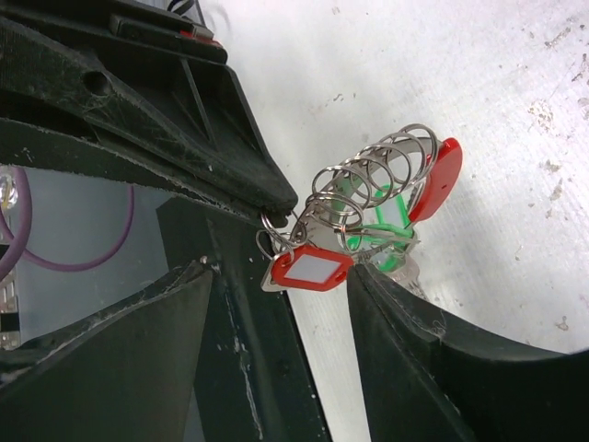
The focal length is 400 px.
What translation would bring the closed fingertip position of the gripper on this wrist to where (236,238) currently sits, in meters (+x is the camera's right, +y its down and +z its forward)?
(-0.050, -0.001, 0.237)

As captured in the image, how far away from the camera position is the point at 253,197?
0.147 meters

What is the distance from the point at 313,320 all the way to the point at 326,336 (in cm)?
1.7

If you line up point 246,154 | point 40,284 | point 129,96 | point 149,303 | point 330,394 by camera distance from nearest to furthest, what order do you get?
point 149,303 → point 129,96 → point 246,154 → point 330,394 → point 40,284

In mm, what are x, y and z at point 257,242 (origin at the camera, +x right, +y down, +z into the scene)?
(-34, 20, 365)

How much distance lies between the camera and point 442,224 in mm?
282

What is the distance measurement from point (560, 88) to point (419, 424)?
258 millimetres

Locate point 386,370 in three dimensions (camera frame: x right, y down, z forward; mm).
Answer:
(22, 36, 97)

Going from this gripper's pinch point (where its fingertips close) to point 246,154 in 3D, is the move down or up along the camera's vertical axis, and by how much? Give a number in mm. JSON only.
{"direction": "up", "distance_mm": 44}

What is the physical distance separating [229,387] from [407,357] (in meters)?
0.323

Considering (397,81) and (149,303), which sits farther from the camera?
(397,81)

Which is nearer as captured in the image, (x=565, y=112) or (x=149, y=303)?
(x=149, y=303)

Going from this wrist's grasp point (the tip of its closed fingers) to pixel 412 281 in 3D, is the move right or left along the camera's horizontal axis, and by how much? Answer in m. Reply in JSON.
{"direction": "right", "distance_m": 0.091}

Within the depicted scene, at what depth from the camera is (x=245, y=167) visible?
0.149m

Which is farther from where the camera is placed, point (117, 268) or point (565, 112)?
point (117, 268)

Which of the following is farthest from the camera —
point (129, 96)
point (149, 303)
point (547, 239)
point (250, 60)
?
point (250, 60)

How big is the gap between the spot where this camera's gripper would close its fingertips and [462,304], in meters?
0.173

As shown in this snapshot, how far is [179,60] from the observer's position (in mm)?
165

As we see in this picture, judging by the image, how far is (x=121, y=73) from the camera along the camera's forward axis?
15.5 centimetres

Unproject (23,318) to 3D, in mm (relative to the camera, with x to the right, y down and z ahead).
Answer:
(-432, 155, 620)

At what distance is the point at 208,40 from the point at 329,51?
0.203 metres

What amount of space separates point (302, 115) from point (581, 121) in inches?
8.19

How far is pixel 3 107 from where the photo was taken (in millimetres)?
132

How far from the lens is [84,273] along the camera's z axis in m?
0.534

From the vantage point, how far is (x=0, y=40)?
113 mm

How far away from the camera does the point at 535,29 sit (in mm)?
265

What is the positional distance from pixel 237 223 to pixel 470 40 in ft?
0.806
